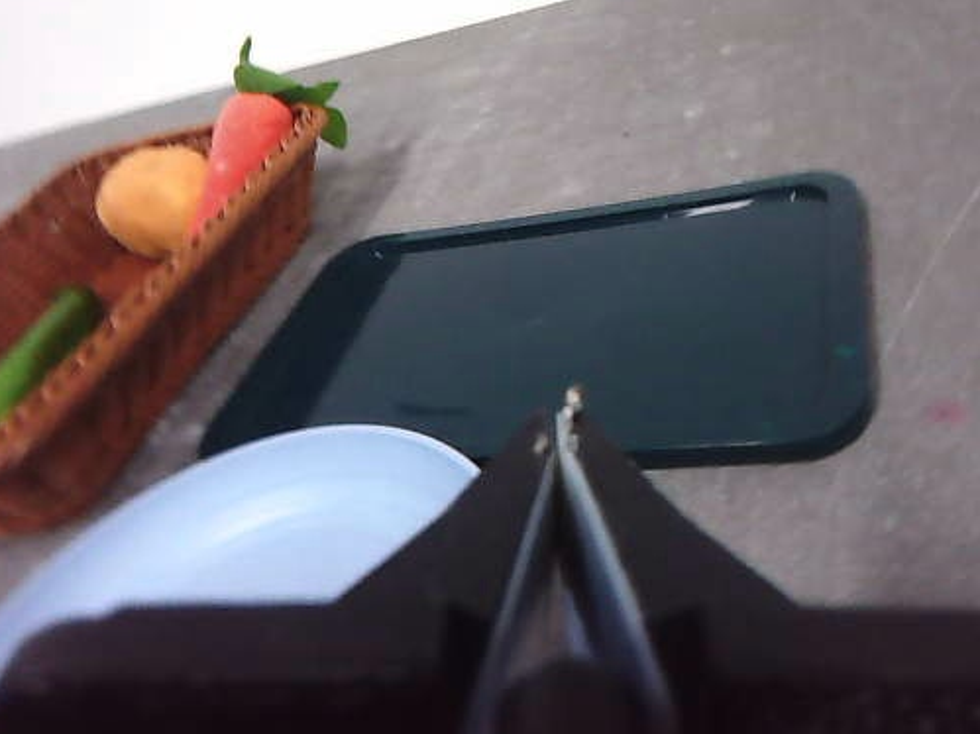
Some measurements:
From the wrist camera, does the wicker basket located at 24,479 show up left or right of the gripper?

left

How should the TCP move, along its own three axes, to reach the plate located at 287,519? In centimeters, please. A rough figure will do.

left 10 cm, down 13 cm, forward 16 cm

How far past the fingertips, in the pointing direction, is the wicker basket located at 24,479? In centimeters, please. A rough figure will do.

17 cm

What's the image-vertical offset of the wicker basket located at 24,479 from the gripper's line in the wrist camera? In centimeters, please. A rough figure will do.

down 12 cm

